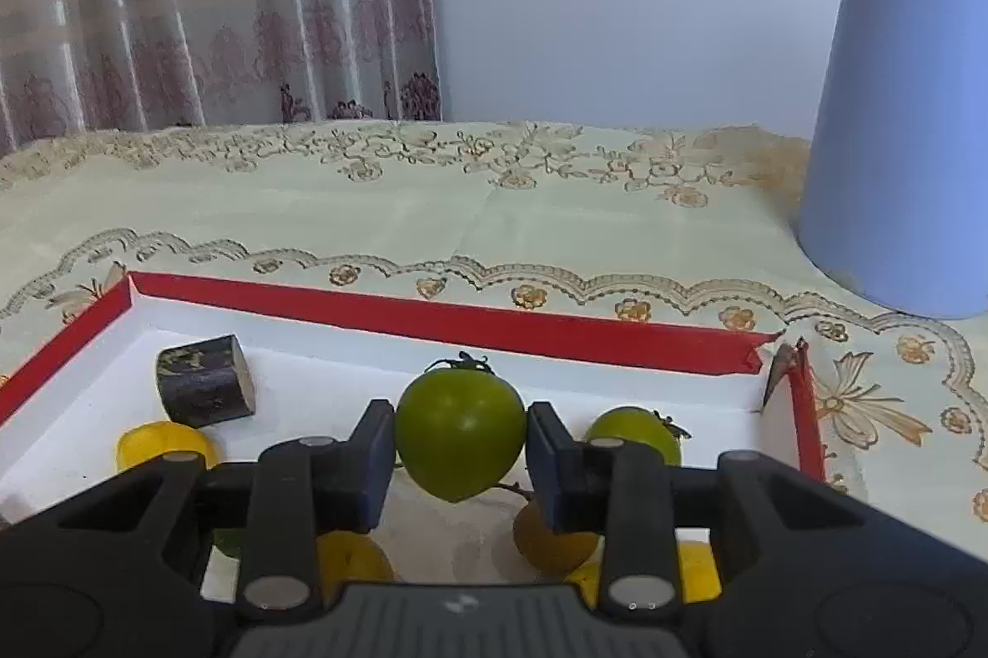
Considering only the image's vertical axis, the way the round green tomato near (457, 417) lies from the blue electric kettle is down.
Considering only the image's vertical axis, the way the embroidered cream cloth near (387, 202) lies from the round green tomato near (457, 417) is up.
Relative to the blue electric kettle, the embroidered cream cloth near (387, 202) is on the left in the image.
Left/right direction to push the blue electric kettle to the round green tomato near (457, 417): left.
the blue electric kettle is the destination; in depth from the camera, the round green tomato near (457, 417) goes farther
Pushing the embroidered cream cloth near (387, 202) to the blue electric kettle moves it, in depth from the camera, closer
